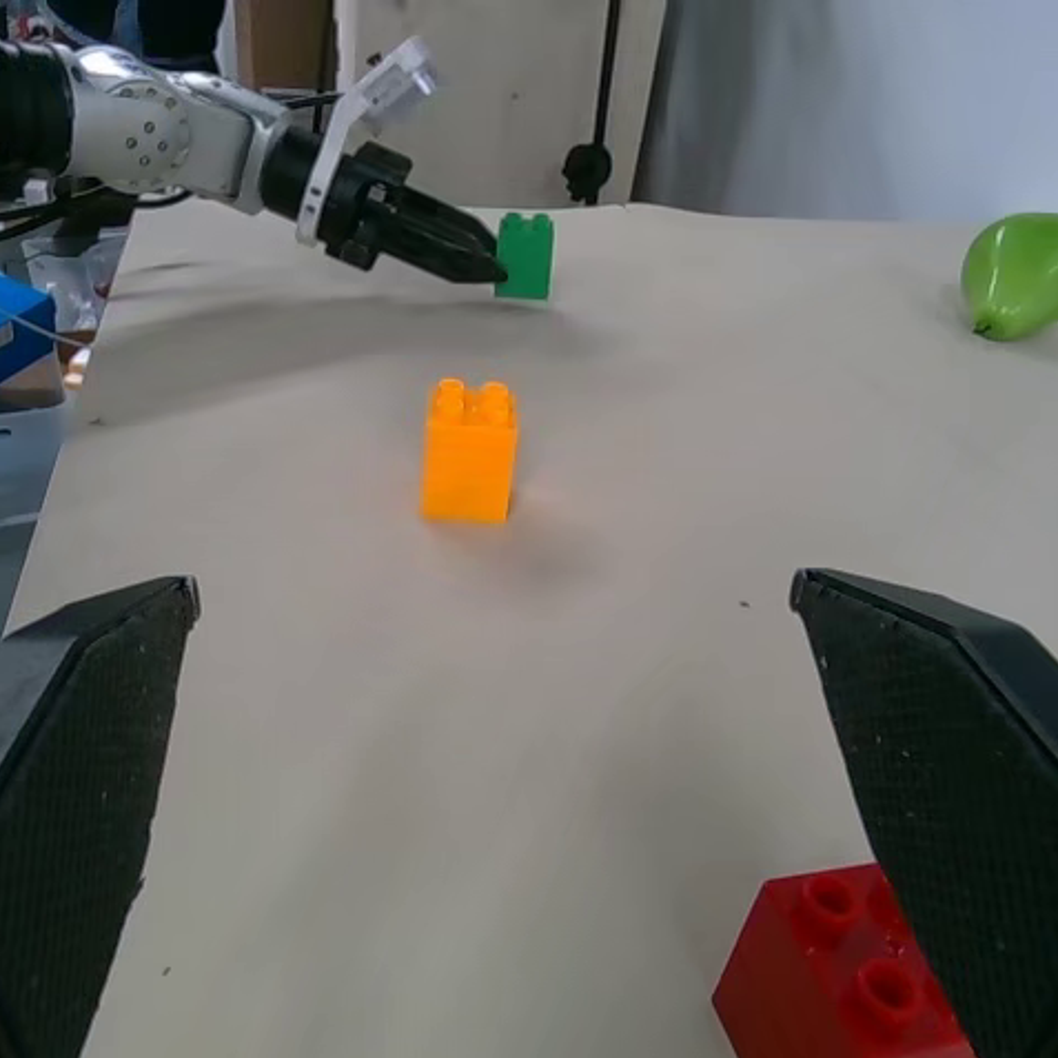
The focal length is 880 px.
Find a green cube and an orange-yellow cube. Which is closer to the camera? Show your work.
Green cube: pixel (524, 238), depth: about 48.7 cm
Orange-yellow cube: pixel (469, 444), depth: about 29.8 cm
Compare the depths: 29.8 < 48.7
Answer: orange-yellow cube
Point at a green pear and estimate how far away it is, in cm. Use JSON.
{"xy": [1032, 267], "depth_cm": 53.9}
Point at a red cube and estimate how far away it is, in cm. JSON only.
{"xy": [823, 985], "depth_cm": 13.6}
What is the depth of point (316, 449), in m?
0.355
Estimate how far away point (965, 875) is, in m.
0.071
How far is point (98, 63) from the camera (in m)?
0.395
